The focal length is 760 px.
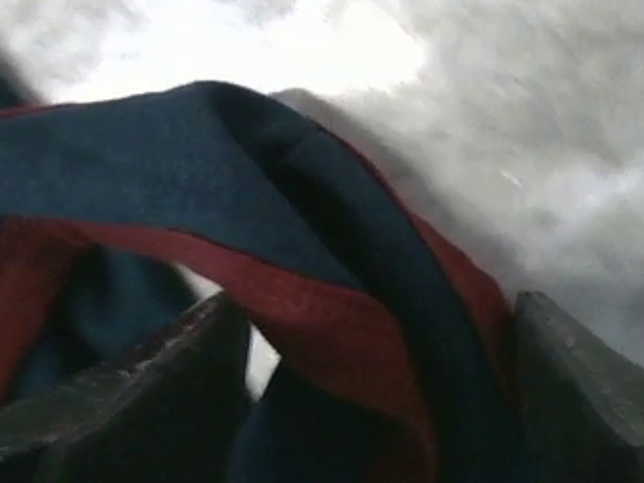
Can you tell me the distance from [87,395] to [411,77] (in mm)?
86

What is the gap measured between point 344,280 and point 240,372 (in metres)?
0.03

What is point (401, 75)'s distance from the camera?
0.486 ft

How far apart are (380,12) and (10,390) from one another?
10.8 cm

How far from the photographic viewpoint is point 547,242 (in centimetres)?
14.5

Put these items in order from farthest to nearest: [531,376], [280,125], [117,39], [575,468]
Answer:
[117,39]
[280,125]
[531,376]
[575,468]

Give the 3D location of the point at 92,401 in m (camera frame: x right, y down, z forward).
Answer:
(-0.027, 0.019, 0.093)

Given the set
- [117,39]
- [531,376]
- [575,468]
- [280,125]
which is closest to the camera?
[575,468]

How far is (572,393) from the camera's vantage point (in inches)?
3.78

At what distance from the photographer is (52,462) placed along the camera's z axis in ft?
0.24

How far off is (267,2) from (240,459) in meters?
0.10

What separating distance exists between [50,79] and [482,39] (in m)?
0.10

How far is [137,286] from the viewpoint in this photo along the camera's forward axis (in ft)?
0.54

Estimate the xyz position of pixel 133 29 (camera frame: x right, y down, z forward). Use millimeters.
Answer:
(-40, -46, 165)

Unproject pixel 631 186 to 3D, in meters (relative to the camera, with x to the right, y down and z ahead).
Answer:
(0.059, -0.010, 0.138)

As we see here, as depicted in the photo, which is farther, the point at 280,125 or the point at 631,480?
the point at 280,125

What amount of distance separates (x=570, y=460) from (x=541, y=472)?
0.02m

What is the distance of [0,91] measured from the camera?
0.579ft

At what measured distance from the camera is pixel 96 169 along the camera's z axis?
0.470 feet

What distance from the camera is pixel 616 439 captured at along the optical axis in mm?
76

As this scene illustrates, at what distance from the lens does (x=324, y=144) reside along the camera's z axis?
0.14 m

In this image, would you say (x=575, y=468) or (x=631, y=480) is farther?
(x=575, y=468)

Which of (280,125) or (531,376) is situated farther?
(280,125)
